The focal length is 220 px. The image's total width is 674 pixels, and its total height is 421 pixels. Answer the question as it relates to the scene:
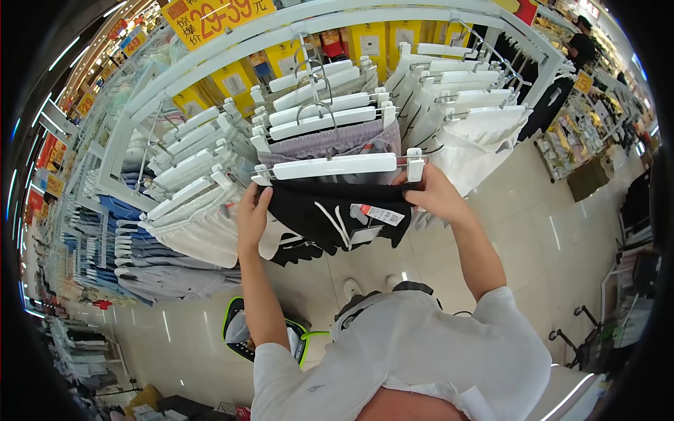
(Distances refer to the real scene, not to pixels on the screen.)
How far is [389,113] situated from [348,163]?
0.145m

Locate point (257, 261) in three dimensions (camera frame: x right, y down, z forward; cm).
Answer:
(-15.4, 11.2, 37.3)

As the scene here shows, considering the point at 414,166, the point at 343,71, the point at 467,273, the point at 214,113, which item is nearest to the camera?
the point at 414,166

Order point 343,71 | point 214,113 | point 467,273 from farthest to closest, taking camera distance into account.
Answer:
1. point 214,113
2. point 343,71
3. point 467,273

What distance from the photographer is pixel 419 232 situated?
132.1 cm

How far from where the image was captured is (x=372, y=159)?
311 millimetres

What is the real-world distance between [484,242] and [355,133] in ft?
1.056

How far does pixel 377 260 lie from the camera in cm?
146.6

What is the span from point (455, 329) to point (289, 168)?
14.86 inches

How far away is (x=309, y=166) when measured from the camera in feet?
1.073

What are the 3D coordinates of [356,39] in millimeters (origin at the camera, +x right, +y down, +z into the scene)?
(47, -461, 484)

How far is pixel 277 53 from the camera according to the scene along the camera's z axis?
44.6cm

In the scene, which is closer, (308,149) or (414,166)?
(414,166)

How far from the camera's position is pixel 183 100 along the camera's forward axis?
0.460 metres

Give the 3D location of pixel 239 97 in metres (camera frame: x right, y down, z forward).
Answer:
(-0.309, -0.324, 0.563)

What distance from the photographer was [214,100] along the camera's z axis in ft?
1.926

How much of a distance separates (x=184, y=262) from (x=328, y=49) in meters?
1.846

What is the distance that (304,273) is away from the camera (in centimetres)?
147.4

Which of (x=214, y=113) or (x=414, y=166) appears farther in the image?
(x=214, y=113)

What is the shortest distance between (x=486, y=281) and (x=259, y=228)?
0.453 meters

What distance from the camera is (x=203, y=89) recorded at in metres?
0.514

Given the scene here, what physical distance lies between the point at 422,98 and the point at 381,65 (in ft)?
0.737
